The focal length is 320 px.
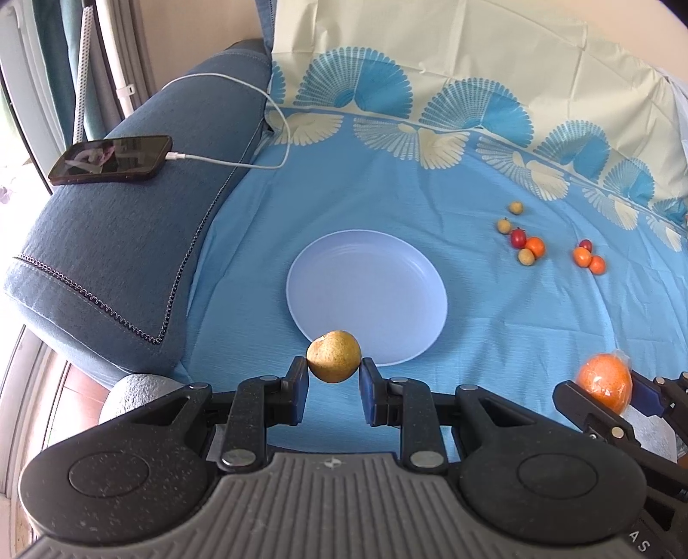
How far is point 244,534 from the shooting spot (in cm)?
4.0

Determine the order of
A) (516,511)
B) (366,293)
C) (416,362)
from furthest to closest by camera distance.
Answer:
(366,293)
(416,362)
(516,511)

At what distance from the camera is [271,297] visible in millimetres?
389

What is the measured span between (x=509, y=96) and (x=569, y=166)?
0.801 ft

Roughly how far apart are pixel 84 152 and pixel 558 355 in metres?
0.680

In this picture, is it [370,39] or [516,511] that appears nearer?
[516,511]

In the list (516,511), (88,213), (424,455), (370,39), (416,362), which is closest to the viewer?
(516,511)

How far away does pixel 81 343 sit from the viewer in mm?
215

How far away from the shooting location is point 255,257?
422 millimetres

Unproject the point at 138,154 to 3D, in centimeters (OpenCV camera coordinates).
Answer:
(-22.1, -15.0, 28.7)

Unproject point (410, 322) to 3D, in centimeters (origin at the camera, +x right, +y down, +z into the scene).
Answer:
(8.9, 4.1, 37.6)

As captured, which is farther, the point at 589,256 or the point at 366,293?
the point at 589,256

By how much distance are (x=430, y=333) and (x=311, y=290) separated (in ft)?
0.494

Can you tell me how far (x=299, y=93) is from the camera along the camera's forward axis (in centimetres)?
59.4

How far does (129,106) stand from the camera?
0.594 m

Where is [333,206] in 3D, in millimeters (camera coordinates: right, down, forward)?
(-3, -127, 488)

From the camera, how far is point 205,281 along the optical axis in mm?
395

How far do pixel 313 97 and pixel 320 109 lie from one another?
36 mm

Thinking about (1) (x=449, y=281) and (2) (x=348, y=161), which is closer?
(1) (x=449, y=281)

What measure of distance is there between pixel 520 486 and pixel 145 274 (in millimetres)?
333

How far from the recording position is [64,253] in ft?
0.710

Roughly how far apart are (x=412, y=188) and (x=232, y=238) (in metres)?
0.314

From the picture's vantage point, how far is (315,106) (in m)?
0.629
